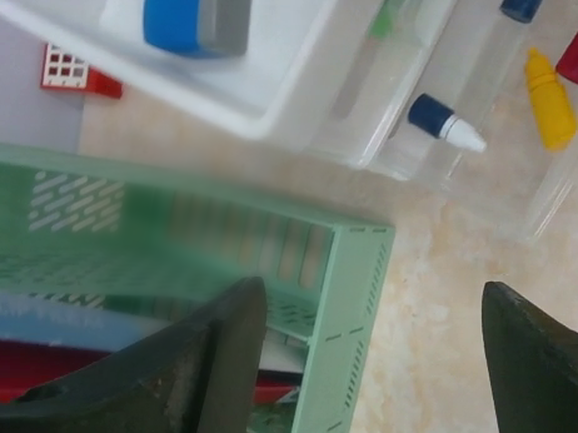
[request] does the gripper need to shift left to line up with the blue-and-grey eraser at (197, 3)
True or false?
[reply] true
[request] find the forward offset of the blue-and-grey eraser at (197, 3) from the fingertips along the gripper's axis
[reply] 15 cm
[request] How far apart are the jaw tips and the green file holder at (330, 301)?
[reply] 23 cm
